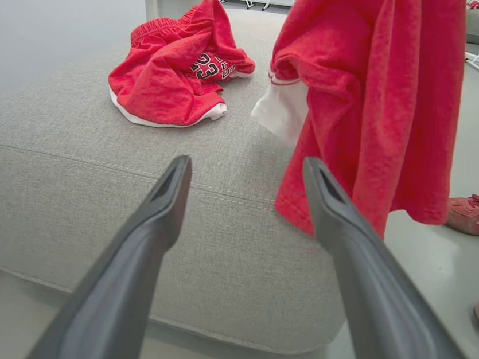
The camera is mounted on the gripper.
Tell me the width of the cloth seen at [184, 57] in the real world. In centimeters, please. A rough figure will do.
About 17 cm

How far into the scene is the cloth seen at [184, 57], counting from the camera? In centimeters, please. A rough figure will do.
About 33 cm

